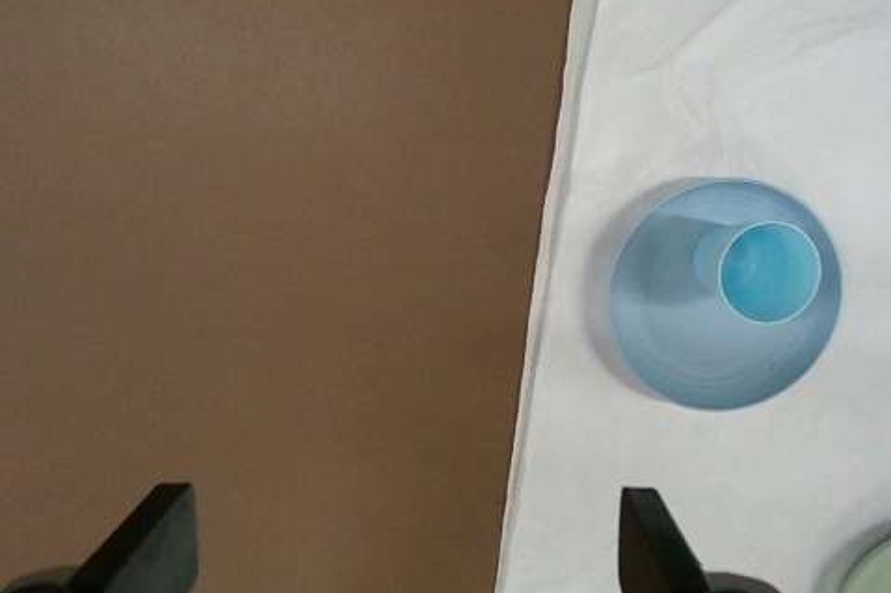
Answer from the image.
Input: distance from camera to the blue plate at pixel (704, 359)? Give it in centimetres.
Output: It's 61.7 centimetres away.
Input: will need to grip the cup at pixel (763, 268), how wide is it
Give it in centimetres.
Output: Roughly 9.4 centimetres.
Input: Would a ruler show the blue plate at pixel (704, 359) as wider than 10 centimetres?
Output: yep
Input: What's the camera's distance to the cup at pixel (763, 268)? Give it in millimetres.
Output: Maybe 572 millimetres.
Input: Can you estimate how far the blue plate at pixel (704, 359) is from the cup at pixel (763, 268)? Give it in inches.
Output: It comes to 3.8 inches.
